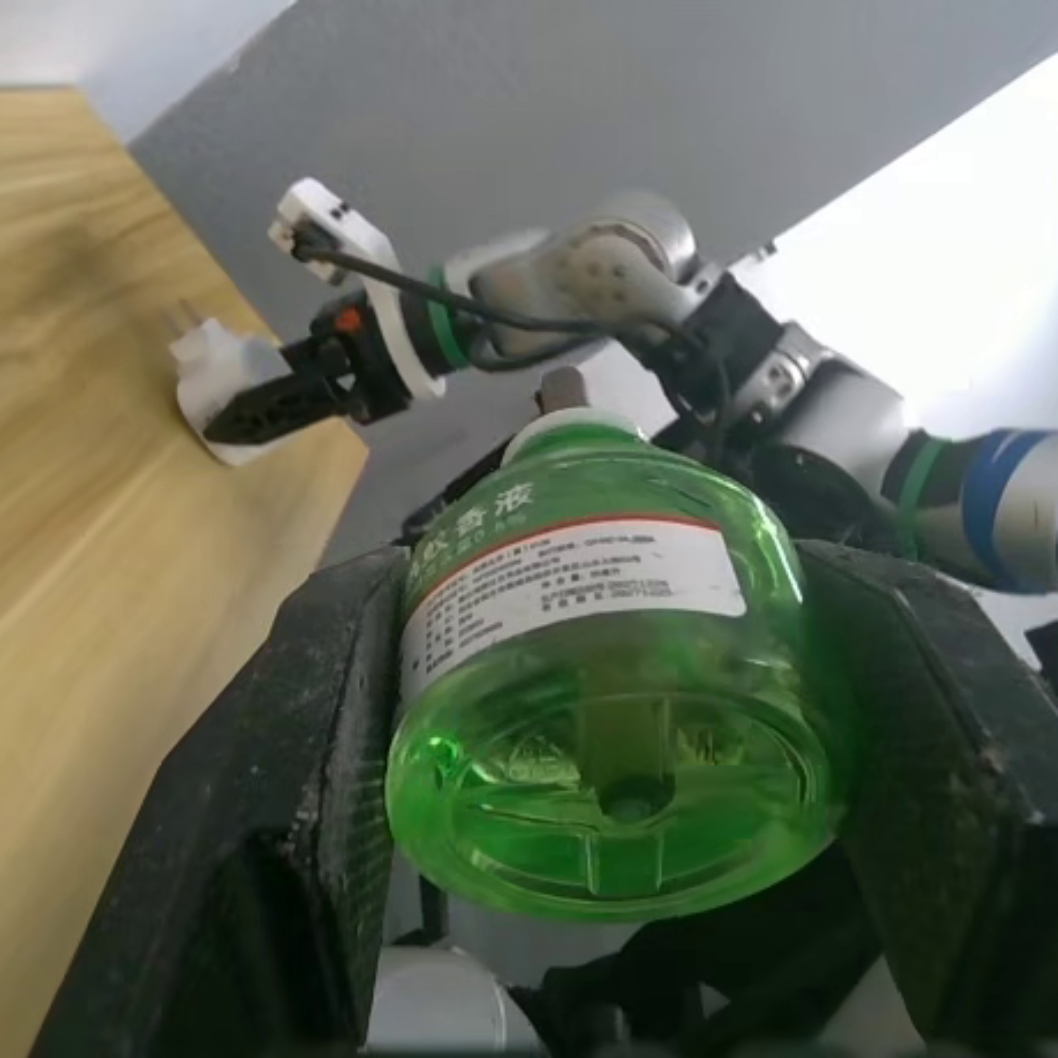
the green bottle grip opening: 3 centimetres
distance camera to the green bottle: 7 centimetres
